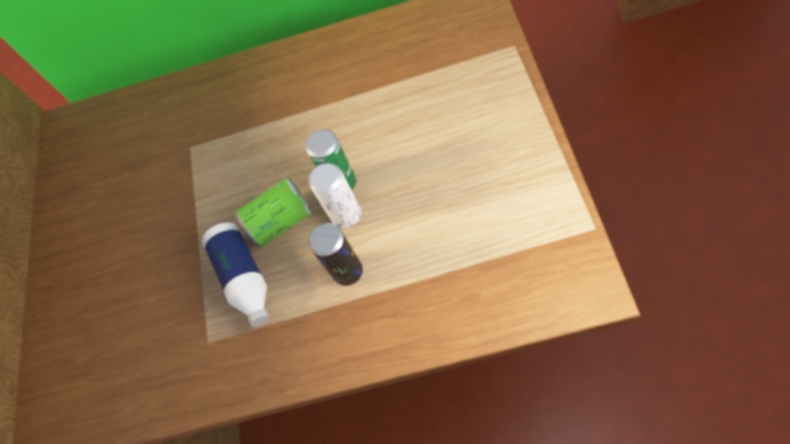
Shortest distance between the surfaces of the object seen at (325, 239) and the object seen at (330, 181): 52 mm
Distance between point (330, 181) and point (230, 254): 211 mm
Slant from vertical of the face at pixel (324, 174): 90 degrees
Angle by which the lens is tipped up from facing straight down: 29 degrees
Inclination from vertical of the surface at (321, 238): 90 degrees
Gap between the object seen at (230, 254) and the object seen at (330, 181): 143 mm
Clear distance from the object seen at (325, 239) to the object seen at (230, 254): 105 mm
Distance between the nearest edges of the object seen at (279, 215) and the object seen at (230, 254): 11 mm
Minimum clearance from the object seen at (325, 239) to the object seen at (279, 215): 91 mm
